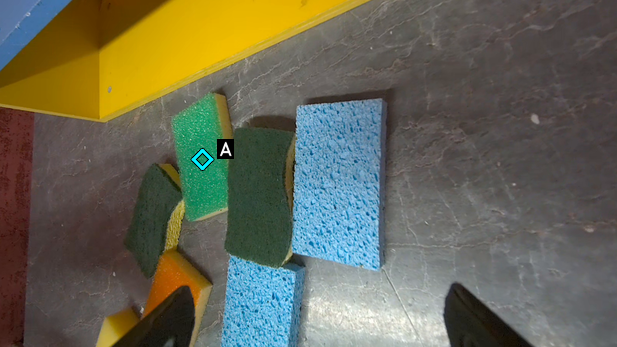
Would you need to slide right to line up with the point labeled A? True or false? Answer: false
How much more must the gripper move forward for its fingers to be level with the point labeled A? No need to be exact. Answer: 18 cm
